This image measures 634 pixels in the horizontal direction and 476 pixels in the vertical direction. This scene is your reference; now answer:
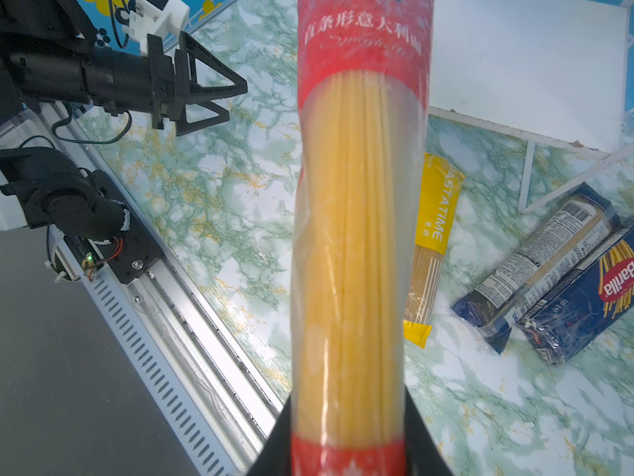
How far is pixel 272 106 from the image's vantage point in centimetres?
50.3

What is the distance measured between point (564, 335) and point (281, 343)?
37.6cm

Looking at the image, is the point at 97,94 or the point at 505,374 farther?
the point at 505,374

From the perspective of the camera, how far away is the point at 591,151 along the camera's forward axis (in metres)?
0.25

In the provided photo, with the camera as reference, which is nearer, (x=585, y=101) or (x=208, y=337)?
(x=585, y=101)

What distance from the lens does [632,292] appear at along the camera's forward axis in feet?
1.04

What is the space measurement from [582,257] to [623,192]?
0.16m

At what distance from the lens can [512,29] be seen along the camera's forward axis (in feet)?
0.95

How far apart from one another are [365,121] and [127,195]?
1.759 feet

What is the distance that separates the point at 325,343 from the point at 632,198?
601mm

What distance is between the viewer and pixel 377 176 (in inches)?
2.90

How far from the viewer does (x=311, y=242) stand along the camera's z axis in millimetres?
74

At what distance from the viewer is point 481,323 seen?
339 millimetres

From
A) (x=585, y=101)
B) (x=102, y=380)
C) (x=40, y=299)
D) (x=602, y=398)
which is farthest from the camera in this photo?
(x=40, y=299)

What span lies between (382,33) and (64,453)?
579mm

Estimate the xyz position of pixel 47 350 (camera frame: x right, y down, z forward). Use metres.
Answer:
(-0.391, 0.153, 0.438)

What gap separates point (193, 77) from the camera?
0.31 metres

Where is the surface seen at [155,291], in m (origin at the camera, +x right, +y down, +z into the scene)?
(-0.248, 0.078, 0.443)

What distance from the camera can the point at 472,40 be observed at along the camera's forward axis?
293 mm

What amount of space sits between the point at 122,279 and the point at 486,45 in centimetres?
58.6

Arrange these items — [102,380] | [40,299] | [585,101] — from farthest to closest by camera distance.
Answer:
[40,299] → [102,380] → [585,101]

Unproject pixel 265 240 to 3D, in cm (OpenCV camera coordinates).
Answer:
(-8.0, 0.3, 44.1)

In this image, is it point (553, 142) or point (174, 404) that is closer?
point (553, 142)
